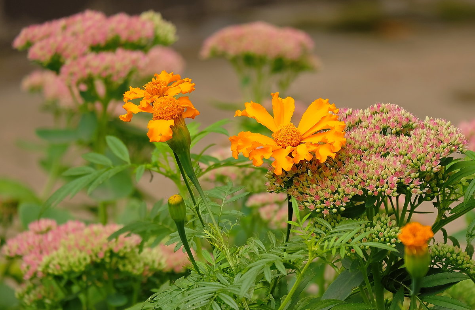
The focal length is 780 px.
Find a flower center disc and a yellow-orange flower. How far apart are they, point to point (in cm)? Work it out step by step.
Flower center disc: at (167, 108), depth ≈ 29.5 cm
Yellow-orange flower: at (290, 136), depth ≈ 30.1 cm
Difference across the image ≈ 4.8 cm
Depth difference = 30.1 - 29.5 = 0.6 cm
Straight-line distance = sqrt(difference across the image^2 + depth difference^2) = sqrt(4.8^2 + 0.6^2) = 4.8 cm
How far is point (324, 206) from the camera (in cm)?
29.3
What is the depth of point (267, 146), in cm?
29.7
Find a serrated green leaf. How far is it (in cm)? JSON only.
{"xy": [71, 188], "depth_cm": 37.4}
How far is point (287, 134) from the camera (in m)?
0.301
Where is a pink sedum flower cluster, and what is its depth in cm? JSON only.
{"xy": [374, 160], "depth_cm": 29.7}
